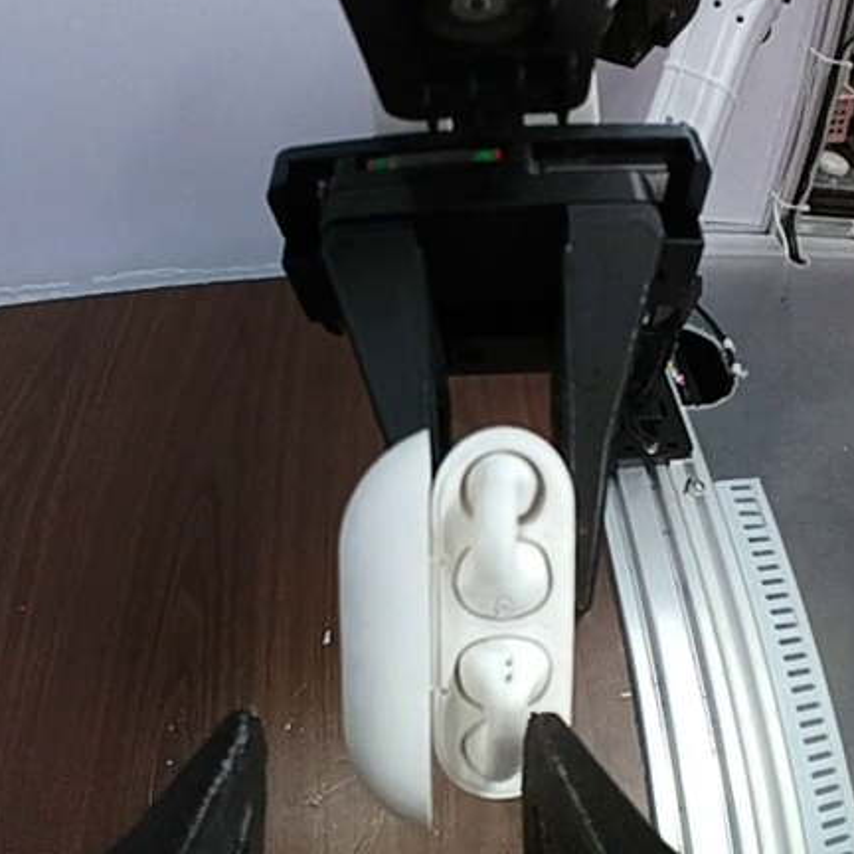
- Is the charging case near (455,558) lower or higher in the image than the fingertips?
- higher
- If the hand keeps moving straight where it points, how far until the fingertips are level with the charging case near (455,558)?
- 0.02 m
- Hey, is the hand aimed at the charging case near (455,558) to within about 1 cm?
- no
